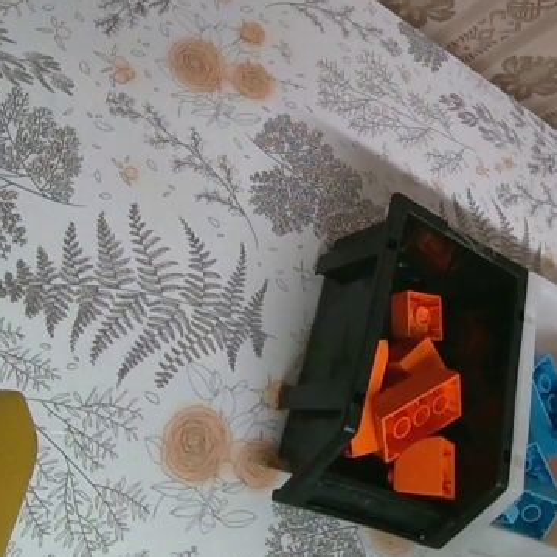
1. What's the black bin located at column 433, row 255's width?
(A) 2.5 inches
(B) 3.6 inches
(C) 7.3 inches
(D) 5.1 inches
(D)
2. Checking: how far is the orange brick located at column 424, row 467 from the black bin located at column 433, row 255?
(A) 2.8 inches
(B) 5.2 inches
(B)
